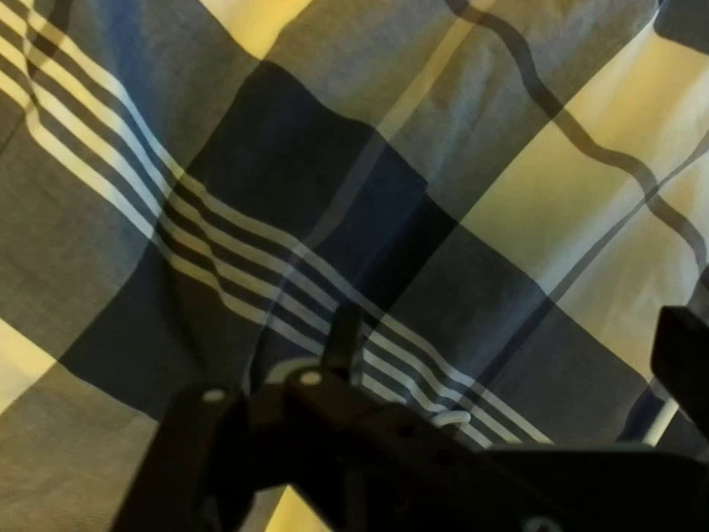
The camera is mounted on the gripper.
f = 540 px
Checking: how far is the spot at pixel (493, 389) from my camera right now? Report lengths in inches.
11 inches
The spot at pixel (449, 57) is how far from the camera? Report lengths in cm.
25 centimetres
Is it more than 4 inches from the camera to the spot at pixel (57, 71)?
Yes
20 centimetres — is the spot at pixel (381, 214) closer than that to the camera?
No
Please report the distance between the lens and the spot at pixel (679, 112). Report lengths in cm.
27 centimetres
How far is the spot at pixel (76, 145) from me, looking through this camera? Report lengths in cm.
21 centimetres
